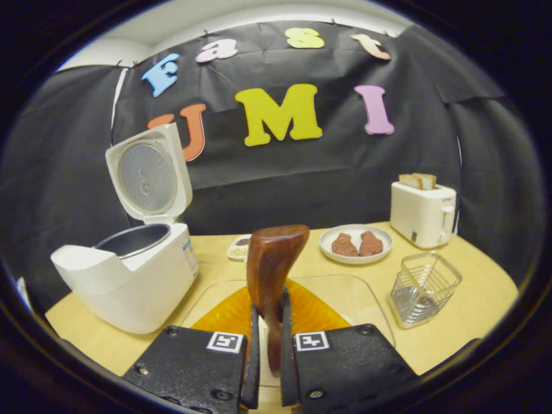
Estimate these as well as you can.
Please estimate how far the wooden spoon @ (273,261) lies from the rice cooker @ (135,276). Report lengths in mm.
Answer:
224 mm.
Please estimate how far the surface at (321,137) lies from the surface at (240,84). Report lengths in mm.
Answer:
476 mm.
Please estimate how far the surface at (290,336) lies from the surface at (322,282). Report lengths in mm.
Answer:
322 mm.
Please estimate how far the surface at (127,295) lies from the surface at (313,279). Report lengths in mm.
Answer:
354 mm.
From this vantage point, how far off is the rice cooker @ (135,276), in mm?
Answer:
180 mm.
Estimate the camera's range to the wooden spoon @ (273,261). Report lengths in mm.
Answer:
89 mm.
